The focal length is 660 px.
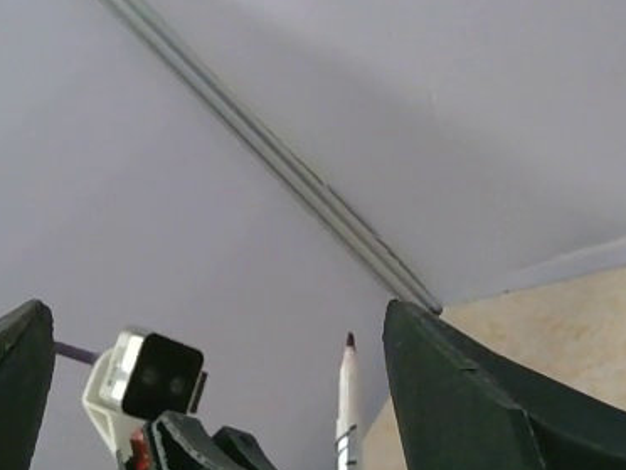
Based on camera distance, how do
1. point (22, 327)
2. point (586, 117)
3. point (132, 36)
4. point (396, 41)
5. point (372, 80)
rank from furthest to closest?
point (132, 36) → point (372, 80) → point (396, 41) → point (586, 117) → point (22, 327)

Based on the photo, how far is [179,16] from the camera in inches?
34.46

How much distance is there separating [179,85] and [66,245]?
0.284 metres

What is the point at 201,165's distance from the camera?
89.7 cm

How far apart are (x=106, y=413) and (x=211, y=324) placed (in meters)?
0.550

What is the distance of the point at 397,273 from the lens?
0.986 meters

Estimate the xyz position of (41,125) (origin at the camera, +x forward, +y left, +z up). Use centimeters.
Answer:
(80.0, 34.3, 13.9)

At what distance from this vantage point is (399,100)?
2.564ft

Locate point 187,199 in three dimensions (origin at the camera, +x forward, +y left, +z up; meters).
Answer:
(0.873, 0.169, 0.047)

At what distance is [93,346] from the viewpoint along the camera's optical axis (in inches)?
30.01

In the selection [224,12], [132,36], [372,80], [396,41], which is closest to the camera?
[396,41]

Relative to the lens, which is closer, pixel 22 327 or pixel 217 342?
pixel 22 327

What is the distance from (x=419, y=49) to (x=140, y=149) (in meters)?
0.379

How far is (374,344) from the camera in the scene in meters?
0.958

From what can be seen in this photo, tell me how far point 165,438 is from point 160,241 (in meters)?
0.585

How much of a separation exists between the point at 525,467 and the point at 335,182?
0.874 meters

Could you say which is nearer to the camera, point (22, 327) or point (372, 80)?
point (22, 327)

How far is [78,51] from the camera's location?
85.0cm

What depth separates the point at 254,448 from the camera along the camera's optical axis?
30.4cm

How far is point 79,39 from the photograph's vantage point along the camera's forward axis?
2.806 feet

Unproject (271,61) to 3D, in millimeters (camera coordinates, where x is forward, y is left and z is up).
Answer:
(848, 54, 223)

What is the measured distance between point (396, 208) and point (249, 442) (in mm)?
641

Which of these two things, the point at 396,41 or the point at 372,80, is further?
the point at 372,80
